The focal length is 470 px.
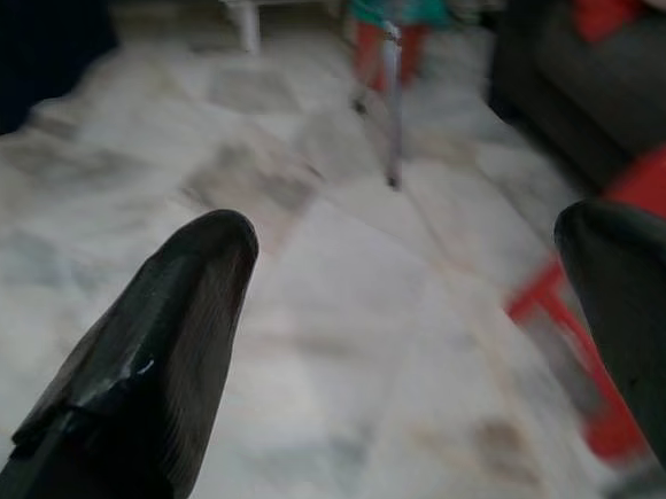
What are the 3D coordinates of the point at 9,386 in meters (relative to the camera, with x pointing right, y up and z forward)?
(-0.562, -0.238, 0.799)

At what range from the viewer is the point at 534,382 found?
2.958ft

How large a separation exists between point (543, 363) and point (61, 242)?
1031mm

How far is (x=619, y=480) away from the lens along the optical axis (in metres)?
0.82

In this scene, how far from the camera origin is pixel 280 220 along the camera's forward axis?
3.527ft

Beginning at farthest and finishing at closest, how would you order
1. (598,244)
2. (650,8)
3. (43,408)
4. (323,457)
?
(650,8) → (323,457) → (598,244) → (43,408)

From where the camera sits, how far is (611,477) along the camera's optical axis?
0.82 meters

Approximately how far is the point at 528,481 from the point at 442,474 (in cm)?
15.4

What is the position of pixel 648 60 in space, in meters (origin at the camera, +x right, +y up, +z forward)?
(0.639, 0.384, 0.925)

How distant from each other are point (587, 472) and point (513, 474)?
0.14 m

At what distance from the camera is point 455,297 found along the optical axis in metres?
0.98

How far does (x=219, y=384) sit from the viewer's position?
3.36 inches

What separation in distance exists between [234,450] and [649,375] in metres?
0.78

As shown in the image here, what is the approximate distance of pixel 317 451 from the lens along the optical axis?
77.8cm

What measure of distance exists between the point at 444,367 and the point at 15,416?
2.496 ft

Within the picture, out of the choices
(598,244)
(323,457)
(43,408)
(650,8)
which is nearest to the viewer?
(43,408)

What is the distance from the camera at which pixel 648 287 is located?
0.07 m

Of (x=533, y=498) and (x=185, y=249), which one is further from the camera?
(x=533, y=498)

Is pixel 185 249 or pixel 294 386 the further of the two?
pixel 294 386

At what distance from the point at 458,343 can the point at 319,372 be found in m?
0.29

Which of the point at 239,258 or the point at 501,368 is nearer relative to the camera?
the point at 239,258

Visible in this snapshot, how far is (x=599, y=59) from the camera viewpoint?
1.01m

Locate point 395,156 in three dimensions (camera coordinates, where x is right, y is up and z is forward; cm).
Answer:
(15.8, 23.5, 115.9)
